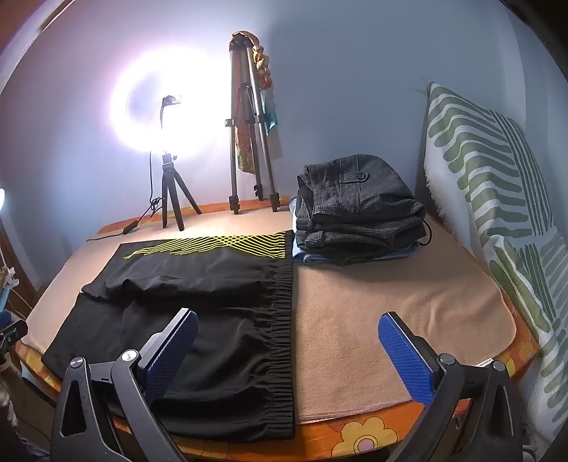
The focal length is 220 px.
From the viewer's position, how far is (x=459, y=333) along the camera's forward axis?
23.0 centimetres

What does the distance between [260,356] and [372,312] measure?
0.170m

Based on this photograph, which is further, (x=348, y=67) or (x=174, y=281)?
(x=348, y=67)

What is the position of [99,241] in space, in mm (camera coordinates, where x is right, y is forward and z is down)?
(-642, 544, -16)

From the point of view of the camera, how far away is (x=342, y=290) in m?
0.337

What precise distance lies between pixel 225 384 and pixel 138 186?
0.708m

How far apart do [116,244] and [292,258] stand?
21.23 inches

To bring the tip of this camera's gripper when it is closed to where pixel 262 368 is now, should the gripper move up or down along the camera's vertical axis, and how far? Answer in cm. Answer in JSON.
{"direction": "down", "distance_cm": 10.7}

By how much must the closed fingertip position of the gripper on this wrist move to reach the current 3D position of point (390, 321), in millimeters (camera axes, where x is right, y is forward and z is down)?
(48, -38, -1)

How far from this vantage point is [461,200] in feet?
1.459

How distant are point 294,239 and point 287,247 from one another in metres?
0.028

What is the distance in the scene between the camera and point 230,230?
0.516 meters

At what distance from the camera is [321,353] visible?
0.247 m

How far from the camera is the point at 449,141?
0.443 meters

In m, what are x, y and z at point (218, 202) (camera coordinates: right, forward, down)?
(-0.221, 0.676, -0.142)

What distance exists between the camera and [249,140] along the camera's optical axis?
549 mm

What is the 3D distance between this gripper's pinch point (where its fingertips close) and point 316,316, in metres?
0.185

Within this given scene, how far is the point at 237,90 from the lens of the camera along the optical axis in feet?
1.402

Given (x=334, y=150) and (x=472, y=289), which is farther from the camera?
(x=334, y=150)

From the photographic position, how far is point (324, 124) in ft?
1.841

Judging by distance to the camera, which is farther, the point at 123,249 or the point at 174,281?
the point at 123,249

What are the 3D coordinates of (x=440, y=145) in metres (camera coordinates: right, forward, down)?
(0.449, 0.470, -0.295)

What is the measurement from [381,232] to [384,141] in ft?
1.414

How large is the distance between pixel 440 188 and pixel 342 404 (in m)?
0.600

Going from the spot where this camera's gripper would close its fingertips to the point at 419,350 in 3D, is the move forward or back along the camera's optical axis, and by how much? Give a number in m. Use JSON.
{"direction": "back", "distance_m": 0.063}

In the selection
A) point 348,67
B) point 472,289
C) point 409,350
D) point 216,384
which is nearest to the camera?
point 409,350

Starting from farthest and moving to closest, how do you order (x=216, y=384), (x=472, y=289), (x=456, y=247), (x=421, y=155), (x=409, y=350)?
(x=421, y=155)
(x=456, y=247)
(x=472, y=289)
(x=216, y=384)
(x=409, y=350)
